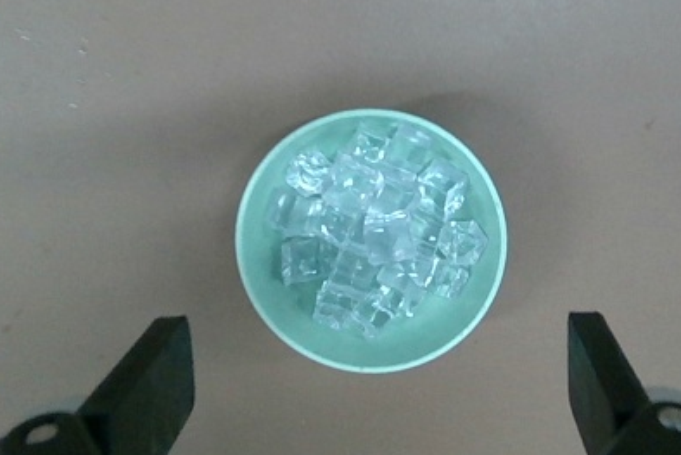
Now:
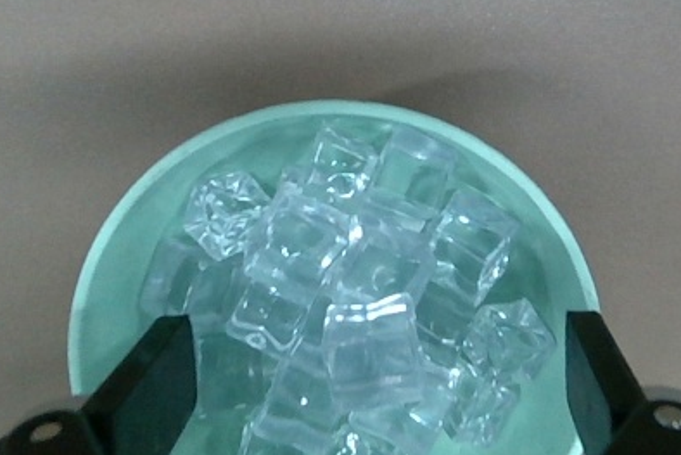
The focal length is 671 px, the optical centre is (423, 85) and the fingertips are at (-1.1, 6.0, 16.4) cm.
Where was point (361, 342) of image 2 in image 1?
[383, 238]
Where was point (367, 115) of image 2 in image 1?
[384, 116]
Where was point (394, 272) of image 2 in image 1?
[400, 200]
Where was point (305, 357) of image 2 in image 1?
[352, 249]
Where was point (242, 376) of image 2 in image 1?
[318, 261]
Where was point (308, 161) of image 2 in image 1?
[353, 143]
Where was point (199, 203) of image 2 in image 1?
[295, 167]
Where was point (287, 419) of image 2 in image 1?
[343, 285]
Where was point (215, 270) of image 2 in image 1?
[304, 202]
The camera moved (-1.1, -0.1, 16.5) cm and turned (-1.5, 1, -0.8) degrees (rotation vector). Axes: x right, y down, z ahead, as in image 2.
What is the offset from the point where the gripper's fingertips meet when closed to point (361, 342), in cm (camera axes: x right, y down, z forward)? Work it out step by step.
Same point in image 1: (383, 238)
Lens distortion: small
Without the rotation = (383, 238) rotated by (1.5, -1, 0.8) degrees = (369, 219)
Shift in y = 219 − 342 = -123 px
Pixels from centre = 219 − 85 = 134 px
Depth = (focal length × move down − pixels from centre × move ahead) ÷ shift = (671 × (-0.1) − 134 × 16.5) ÷ (-123) = (-67.1 − 2211) ÷ (-123) = -2278.1 ÷ (-123) = 18.5 cm
Right of the camera = (x − centre x) × depth ÷ focal length = (361 − 423) × 18.5 ÷ 671 = -1.7 cm
Down from the camera = (y − centre y) × depth ÷ focal length = (342 − 85) × 18.5 ÷ 671 = 7.1 cm
From the fingertips = (right, down, depth) − fingertips = (-1.7, 7.1, 18.5) − (-1.1, 6.0, 16.4) = (-0.6, 1.1, 2.1) cm
Between the fingers? no
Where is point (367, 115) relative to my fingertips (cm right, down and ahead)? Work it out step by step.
Same point in image 1: (384, 116)
Lens distortion: small
Without the rotation = (384, 116) rotated by (1.5, -1, 0.8) degrees = (372, 98)
Shift in y = 98 − 115 = -17 px
Pixels from centre = 98 − 85 = 13 px
Depth = (focal length × move down − pixels from centre × move ahead) ÷ shift = (671 × (-0.1) − 13 × 16.5) ÷ (-17) = (-67.1 − 214.5) ÷ (-17) = -281.6 ÷ (-17) = 16.6 cm
Right of the camera = (x − centre x) × depth ÷ focal length = (367 − 423) × 16.6 ÷ 671 = -1.4 cm
Down from the camera = (y − centre y) × depth ÷ focal length = (115 − 85) × 16.6 ÷ 671 = 0.7 cm
From the fingertips = (right, down, depth) − fingertips = (-1.4, 0.7, 16.6) − (-1.1, 6.0, 16.4) = (-0.3, -5.3, 0.2) cm
Between the fingers? no
